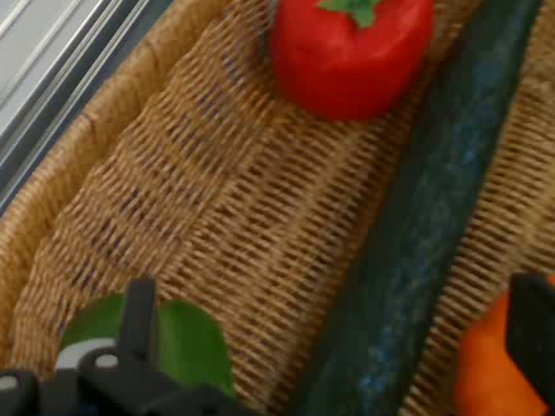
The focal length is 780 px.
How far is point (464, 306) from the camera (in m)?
0.333
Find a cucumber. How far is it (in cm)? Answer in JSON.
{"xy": [441, 189], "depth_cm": 31.0}
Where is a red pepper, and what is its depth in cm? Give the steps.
Location: (350, 29)
Edge pixels: (275, 12), (427, 50)
Size in the image = √((427 - 275)² + (50 - 12)²) = 157 px
Actual size ≈ 6.8 cm
Depth = focal length × actual size / size in the image = 780 × 6.8 / 157 = 33.8 cm
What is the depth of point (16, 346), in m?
0.295
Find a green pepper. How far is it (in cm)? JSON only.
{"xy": [187, 344], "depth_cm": 27.8}
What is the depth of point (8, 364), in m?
0.288
